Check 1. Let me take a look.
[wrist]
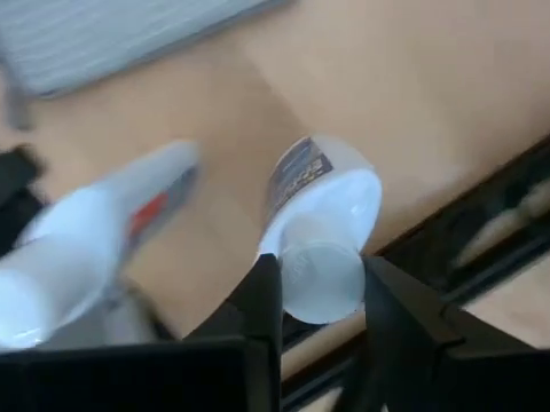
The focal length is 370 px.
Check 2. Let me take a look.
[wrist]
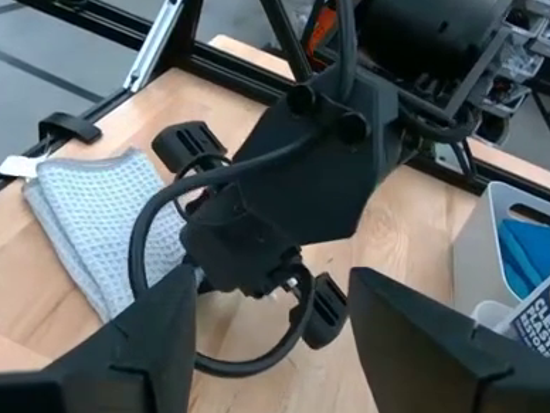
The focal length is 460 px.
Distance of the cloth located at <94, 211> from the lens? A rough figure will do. 37 cm.
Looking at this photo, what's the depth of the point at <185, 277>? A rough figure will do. 9 cm.
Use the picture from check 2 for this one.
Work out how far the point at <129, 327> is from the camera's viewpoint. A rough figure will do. 7 cm.
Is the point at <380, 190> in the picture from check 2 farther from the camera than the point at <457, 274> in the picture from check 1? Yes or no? Yes.
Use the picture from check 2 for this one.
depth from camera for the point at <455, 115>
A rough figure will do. 22 cm.
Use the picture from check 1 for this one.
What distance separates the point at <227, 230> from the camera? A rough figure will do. 28 cm.
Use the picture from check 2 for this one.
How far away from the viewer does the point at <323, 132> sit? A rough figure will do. 19 cm.
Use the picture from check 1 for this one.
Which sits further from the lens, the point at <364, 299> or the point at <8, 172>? The point at <8, 172>.
